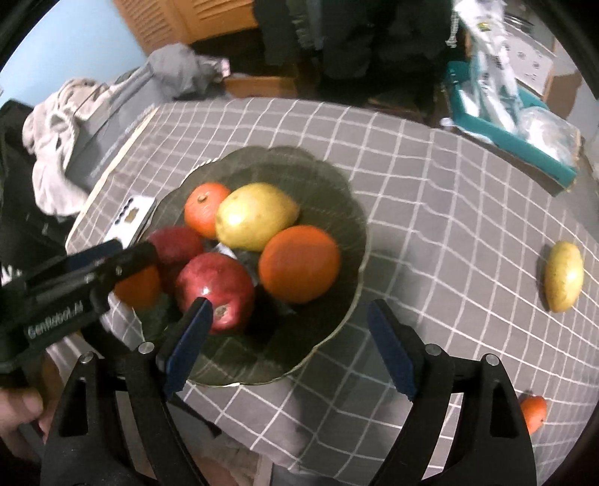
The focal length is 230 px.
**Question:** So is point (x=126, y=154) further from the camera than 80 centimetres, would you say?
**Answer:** nope

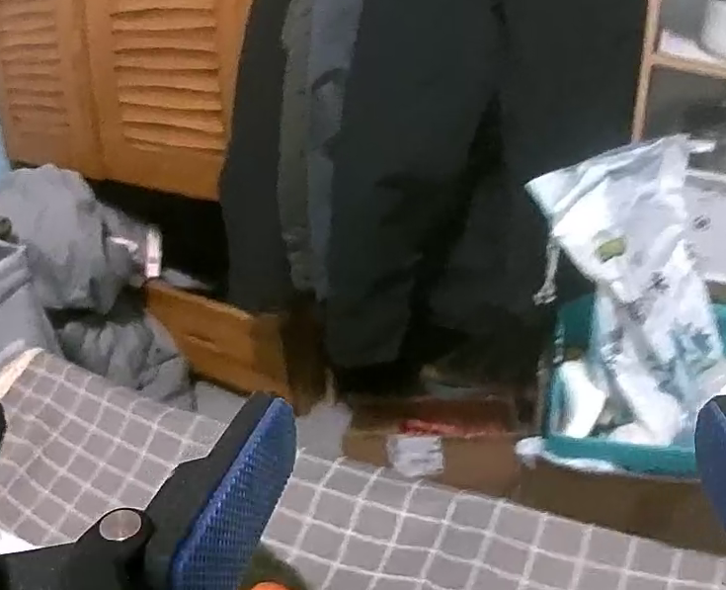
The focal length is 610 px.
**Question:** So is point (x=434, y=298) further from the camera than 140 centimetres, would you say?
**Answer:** nope

